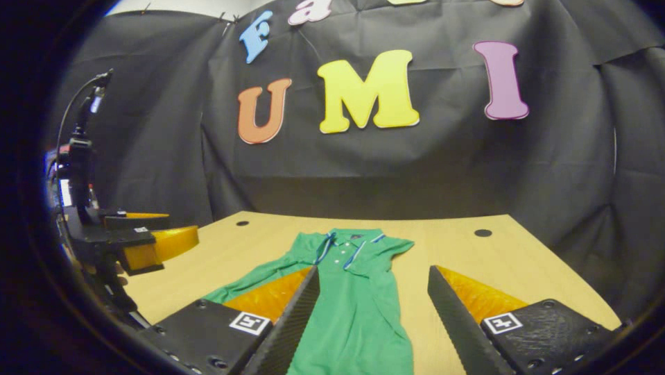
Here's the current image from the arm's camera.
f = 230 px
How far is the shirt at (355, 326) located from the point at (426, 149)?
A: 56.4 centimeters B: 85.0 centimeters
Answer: A: 56.4 centimeters
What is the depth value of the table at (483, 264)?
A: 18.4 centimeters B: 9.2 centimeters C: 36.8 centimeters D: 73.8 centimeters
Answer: C: 36.8 centimeters
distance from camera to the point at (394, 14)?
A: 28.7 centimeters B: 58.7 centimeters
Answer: B: 58.7 centimeters
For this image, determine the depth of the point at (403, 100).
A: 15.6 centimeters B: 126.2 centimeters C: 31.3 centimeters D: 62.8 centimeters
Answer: D: 62.8 centimeters
